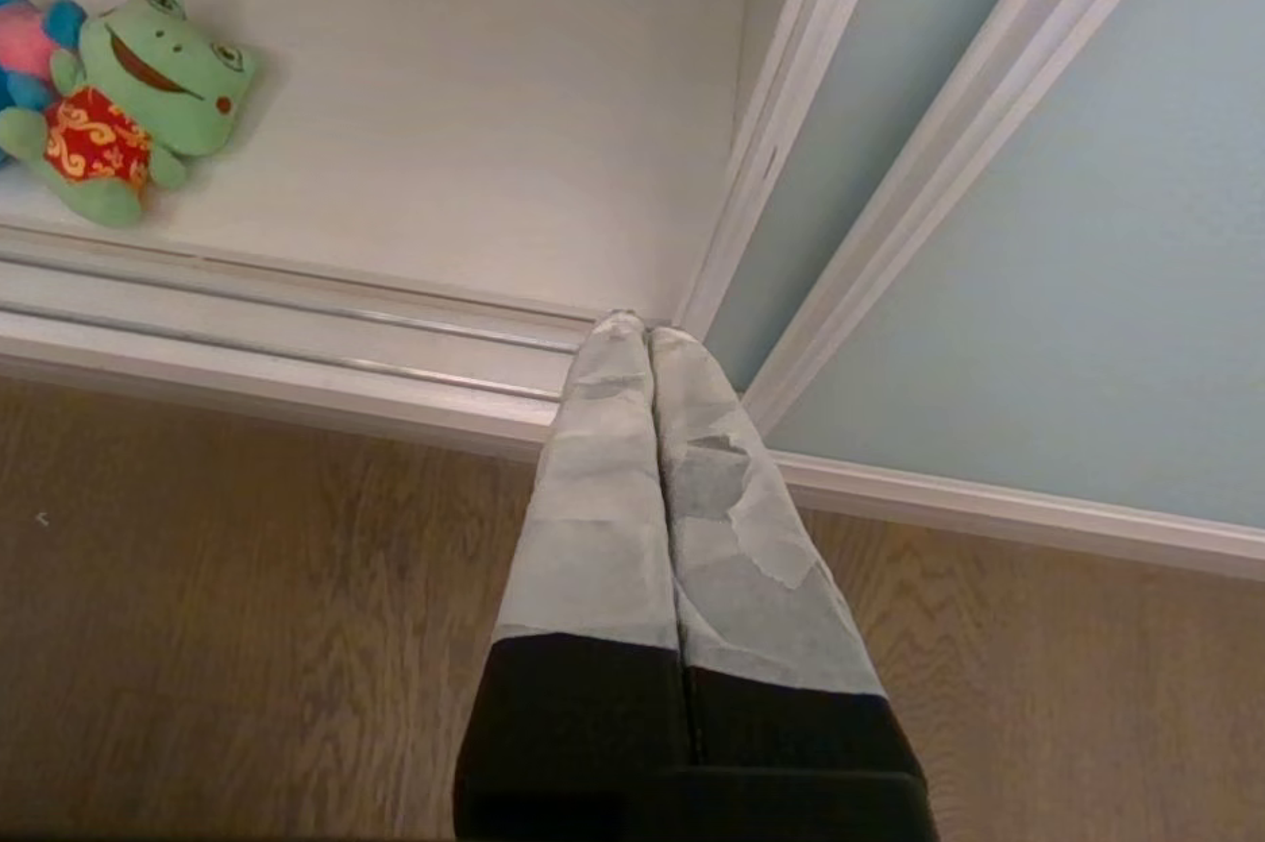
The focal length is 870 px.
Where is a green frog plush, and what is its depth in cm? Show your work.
Location: (146, 108)
Opposite edges: (53, 188), (203, 32)
Span in pixels = sqrt((203 - 53)**2 + (188 - 32)**2) = 216 px
Actual span ~ 17.2 cm
Depth = focal length * actual span / span in pixels = 870 * 17.2 / 216 = 69.3 cm
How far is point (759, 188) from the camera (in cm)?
42.1
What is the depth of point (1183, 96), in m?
0.28
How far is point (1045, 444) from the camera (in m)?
0.58
